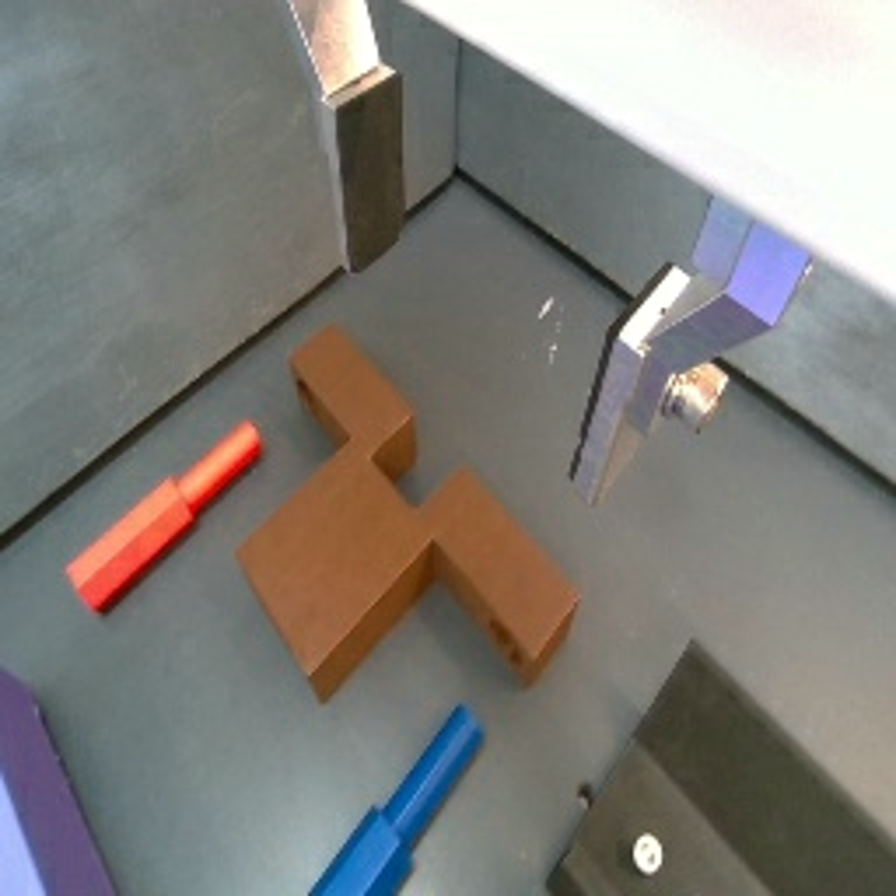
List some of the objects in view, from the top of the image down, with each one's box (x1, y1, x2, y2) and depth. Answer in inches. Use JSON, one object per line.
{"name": "brown block", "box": [238, 329, 578, 700], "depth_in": 9.6}
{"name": "red peg", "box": [66, 420, 262, 612], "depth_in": 10.2}
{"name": "blue peg", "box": [312, 707, 483, 896], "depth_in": 7.9}

